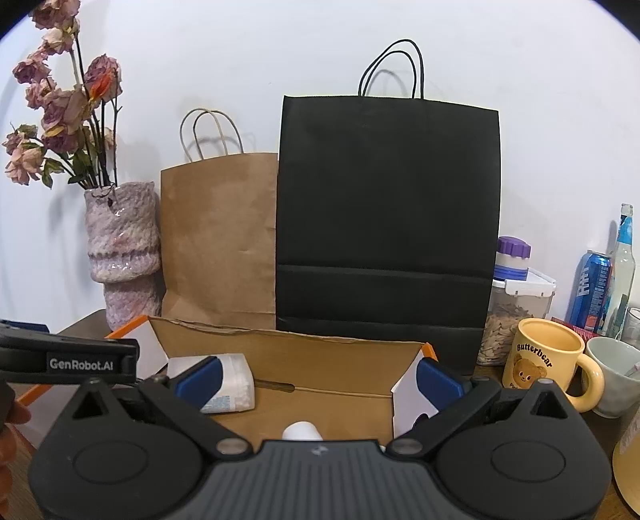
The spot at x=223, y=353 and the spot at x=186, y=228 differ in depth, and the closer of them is the spot at x=223, y=353.
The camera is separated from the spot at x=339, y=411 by 28.8 cm.
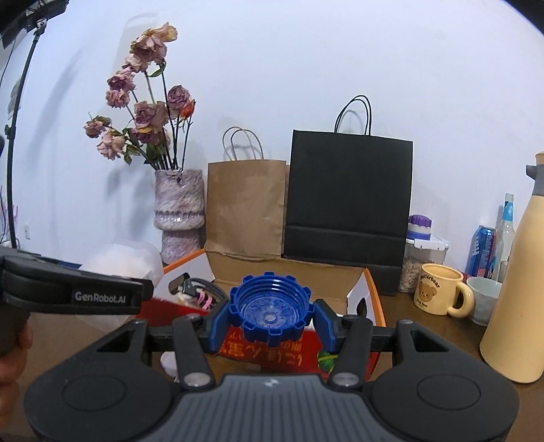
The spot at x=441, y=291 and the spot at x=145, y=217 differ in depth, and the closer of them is the spot at x=441, y=291.
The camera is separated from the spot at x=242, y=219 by 59.7 cm.
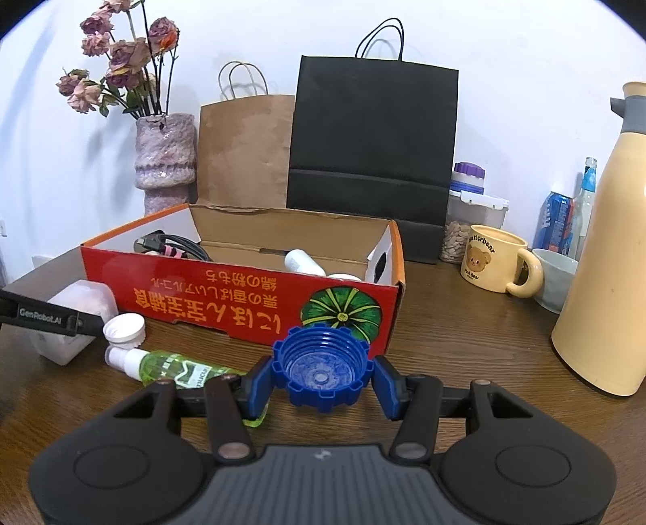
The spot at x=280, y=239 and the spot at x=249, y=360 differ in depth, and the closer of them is the spot at x=249, y=360.
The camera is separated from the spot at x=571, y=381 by 21.2 cm.
